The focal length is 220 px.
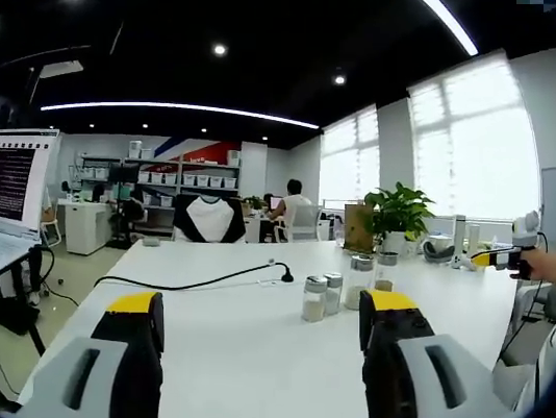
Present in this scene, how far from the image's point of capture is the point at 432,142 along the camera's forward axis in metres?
2.101

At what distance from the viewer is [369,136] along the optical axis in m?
3.234

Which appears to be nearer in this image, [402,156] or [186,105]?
[402,156]

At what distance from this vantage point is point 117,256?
99.26 inches

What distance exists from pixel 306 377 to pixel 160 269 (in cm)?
54.4

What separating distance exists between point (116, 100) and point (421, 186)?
5313mm

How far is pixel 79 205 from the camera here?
2.108m

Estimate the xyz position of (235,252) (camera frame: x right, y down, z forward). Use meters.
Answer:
(-0.187, 0.197, 0.955)

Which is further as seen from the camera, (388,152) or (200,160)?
(200,160)

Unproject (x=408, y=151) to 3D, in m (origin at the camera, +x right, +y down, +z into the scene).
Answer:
(1.736, -0.722, 2.437)

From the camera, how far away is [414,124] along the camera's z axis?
7.658 feet

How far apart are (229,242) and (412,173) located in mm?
2394

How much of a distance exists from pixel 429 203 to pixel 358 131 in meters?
1.866

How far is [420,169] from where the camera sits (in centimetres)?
231.7

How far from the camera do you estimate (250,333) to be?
34.3 cm

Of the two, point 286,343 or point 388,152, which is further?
point 388,152

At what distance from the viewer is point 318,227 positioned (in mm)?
3148
